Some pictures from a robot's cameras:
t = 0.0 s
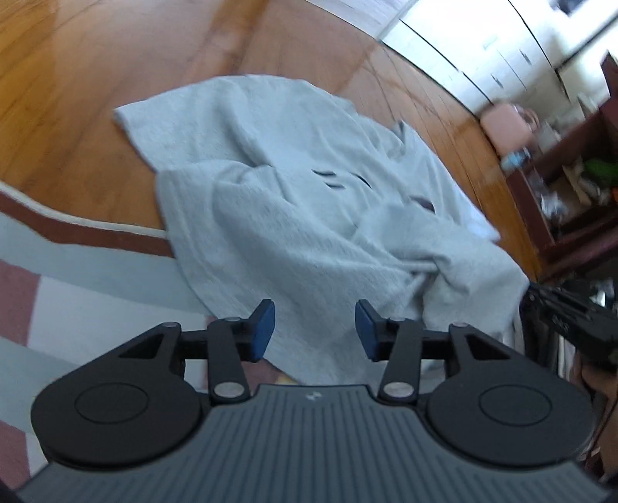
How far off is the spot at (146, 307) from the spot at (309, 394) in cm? 18.5
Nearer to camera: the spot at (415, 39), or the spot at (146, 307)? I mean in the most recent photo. spot at (146, 307)
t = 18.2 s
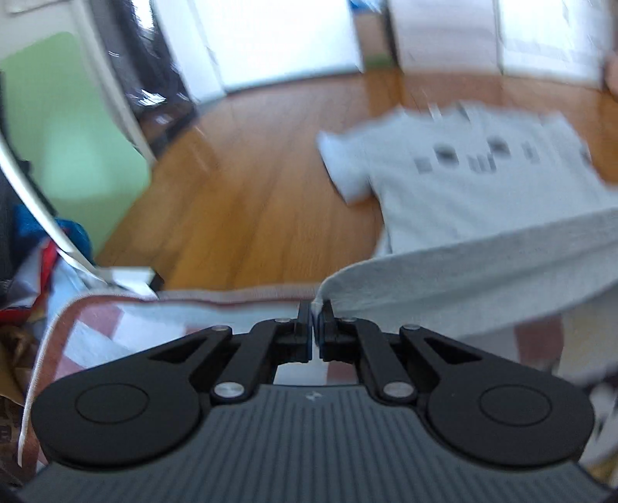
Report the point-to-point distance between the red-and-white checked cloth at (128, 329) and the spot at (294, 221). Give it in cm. 28.0
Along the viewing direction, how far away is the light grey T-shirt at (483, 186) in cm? 35.7
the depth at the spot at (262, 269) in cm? 34.4
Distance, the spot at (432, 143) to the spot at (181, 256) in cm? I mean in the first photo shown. 66.8
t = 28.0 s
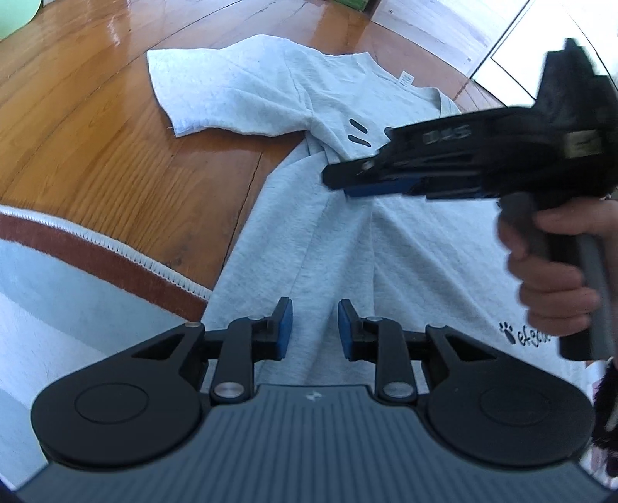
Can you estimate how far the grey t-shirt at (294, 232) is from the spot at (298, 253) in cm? 1.5
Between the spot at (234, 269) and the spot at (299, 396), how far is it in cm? 10.8
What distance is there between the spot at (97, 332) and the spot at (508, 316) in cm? 34.0
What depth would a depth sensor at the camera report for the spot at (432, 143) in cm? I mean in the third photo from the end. 66.2
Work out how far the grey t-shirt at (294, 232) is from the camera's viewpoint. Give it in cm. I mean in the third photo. 18.5
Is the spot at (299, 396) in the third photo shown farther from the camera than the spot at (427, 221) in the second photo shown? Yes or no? No.
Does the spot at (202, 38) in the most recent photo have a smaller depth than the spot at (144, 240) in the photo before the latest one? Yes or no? Yes.
